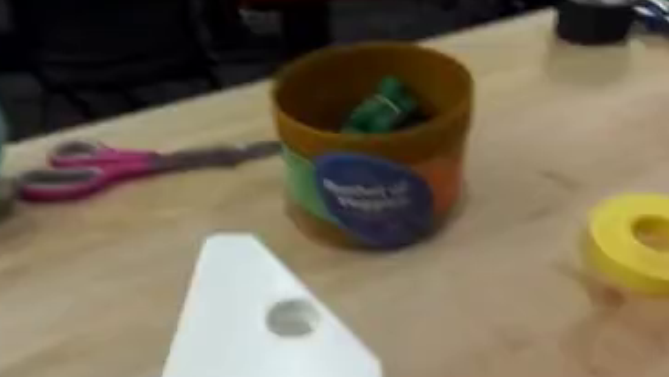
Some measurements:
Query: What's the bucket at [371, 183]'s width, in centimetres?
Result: Around 11.3 cm across.
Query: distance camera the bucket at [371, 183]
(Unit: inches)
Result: I'd estimate 16.0 in.
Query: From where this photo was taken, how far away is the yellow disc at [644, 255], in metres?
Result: Around 0.415 m.
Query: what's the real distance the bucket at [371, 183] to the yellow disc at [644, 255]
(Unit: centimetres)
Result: About 17.6 cm, straight-line.
